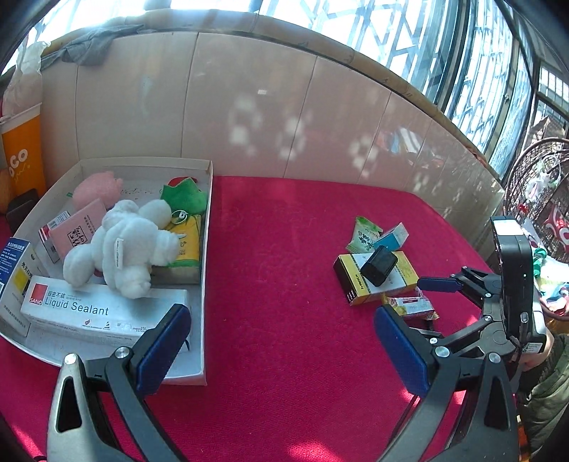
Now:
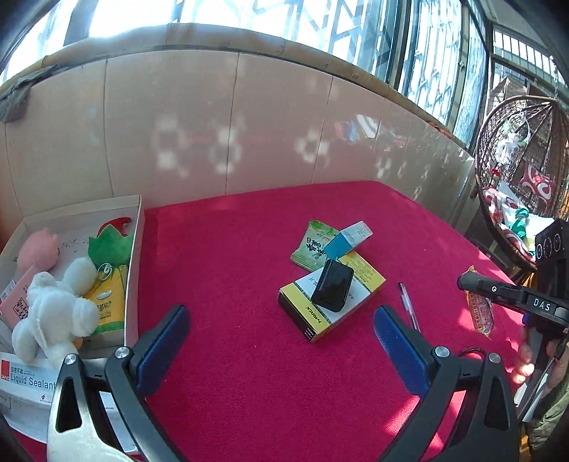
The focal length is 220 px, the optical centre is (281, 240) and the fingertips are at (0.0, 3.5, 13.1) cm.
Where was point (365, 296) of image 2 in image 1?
[401, 285]
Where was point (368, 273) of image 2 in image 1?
[408, 271]
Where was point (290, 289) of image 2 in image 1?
[346, 258]
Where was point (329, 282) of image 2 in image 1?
[377, 261]
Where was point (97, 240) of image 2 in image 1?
[173, 189]
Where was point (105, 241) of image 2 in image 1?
[183, 192]
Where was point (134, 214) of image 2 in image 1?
[202, 176]
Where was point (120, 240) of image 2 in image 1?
[197, 193]
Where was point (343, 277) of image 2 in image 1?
[388, 260]
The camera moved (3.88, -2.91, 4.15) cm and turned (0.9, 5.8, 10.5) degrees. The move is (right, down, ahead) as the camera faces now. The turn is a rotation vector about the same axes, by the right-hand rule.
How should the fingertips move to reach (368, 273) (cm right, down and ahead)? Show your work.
In image 1: (408, 271)
Lens distortion: too large to triangulate
Depth ≈ 23.2 cm
Right of the camera ≈ 9.7 cm
Down from the camera ≈ 3.8 cm
From the fingertips = (right, down, depth) − fingertips = (9.7, 3.8, 23.2) − (0.0, 3.5, 13.1) = (9.7, 0.3, 10.1) cm
Between the fingers? no
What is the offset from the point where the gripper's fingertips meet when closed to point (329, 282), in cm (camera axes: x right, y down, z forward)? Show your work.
In image 1: (377, 261)
Lens distortion: small
With the camera's turn undone = (377, 261) rotated by (-0.9, -5.8, -10.5) degrees = (354, 248)
Shift in y = 248 − 282 = -34 px
Pixels from centre = 248 − 240 = 8 px
Depth = (focal length × move down − pixels from centre × move ahead) ÷ shift = (220 × (-2.91) − 8 × 4.15) ÷ (-34) = (-640.2 − 33.2) ÷ (-34) = -673.4 ÷ (-34) = 19.8 cm
Right of the camera = (x − centre x) × depth ÷ focal length = (329 − 281) × 19.8 ÷ 220 = 4.3 cm
Down from the camera = (y − centre y) × depth ÷ focal length = (282 − 240) × 19.8 ÷ 220 = 3.8 cm
From the fingertips = (right, down, depth) − fingertips = (4.3, 3.8, 19.8) − (0.0, 3.5, 13.1) = (4.3, 0.3, 6.7) cm
Between the fingers? no
